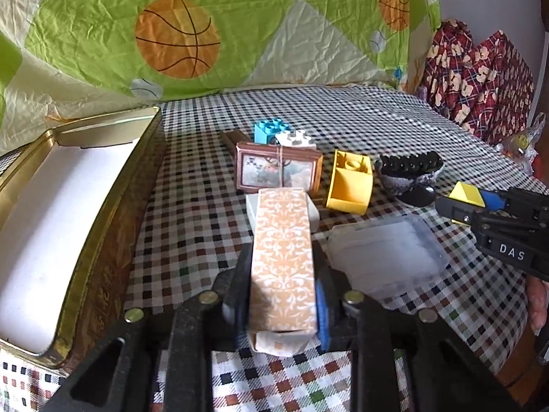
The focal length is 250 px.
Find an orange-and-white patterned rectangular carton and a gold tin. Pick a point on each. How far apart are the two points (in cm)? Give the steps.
Orange-and-white patterned rectangular carton: at (282, 290), depth ≈ 8.8 cm
Gold tin: at (94, 297), depth ≈ 9.1 cm
Difference across the image ≈ 9.9 cm
Depth difference = 9.1 − 8.8 = 0.3 cm
Straight-line distance = √(difference across the image² + depth difference²) = √(9.9² + 0.3²) = 9.9 cm
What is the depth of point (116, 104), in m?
0.378
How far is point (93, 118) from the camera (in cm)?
24.7
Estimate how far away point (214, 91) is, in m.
0.451
